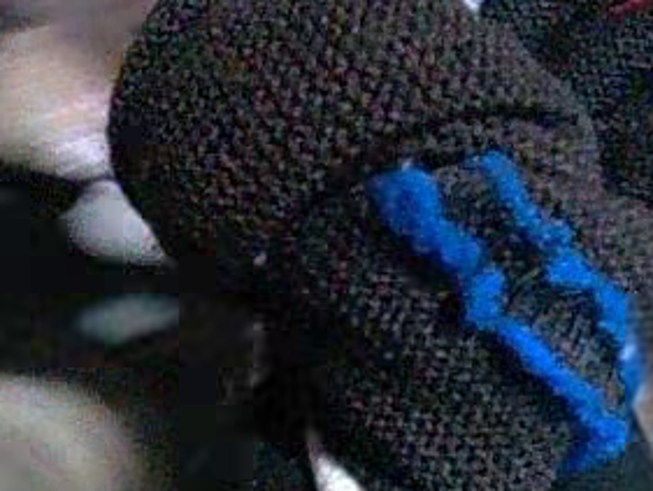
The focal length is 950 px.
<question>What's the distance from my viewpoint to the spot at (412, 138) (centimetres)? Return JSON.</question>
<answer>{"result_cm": 6.7}</answer>
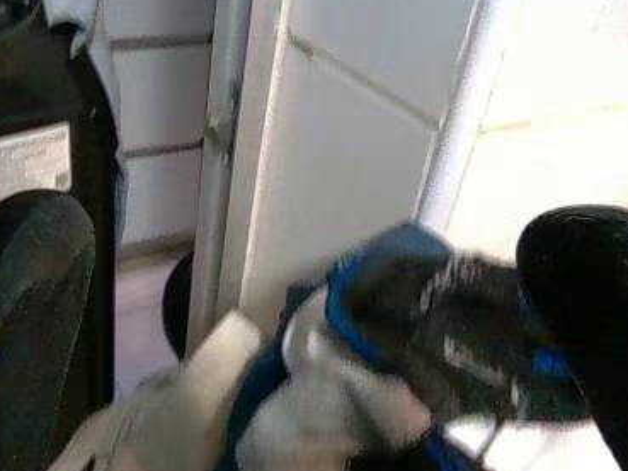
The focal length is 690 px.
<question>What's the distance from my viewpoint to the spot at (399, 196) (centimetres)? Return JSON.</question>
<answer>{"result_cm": 29.3}</answer>
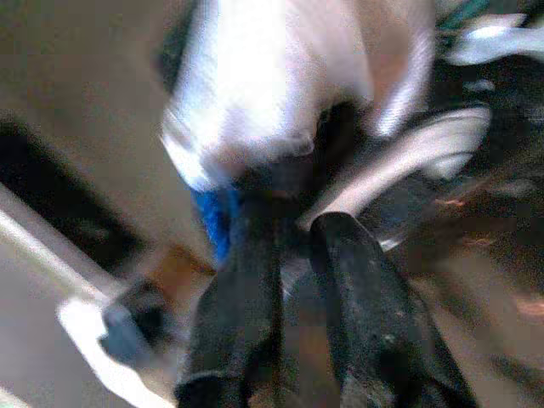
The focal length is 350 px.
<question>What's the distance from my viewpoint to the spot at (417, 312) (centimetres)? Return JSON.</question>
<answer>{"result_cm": 6.1}</answer>
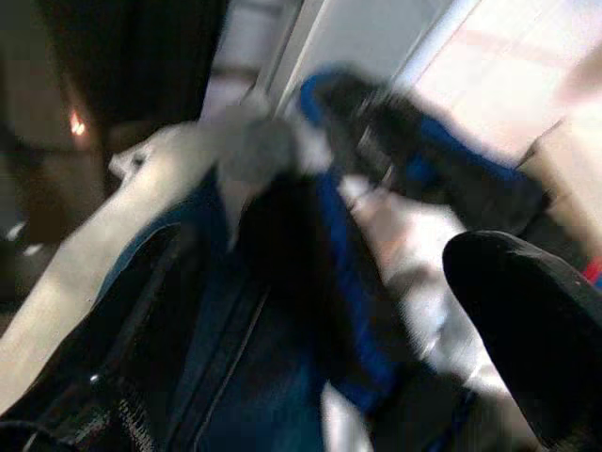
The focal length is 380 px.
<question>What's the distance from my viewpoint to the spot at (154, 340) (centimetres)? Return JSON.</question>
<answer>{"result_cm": 6.6}</answer>
